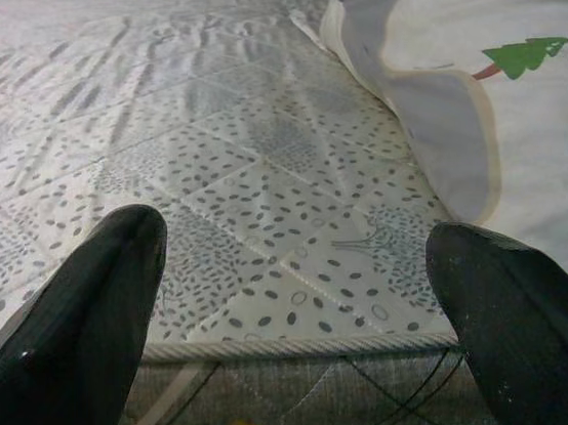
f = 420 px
What's the camera depth reading for point (76, 299)? Tell me briefly.
Answer:
The picture puts point (76, 299) at a depth of 64 mm.
How far away from the viewer does point (521, 400) sit? Tell me briefly.
Answer:
Point (521, 400) lies at roughly 70 mm from the camera.
What distance separates point (4, 155) from the camera? Answer in a sentence.
Answer:
The distance between the camera and point (4, 155) comes out to 384 mm.
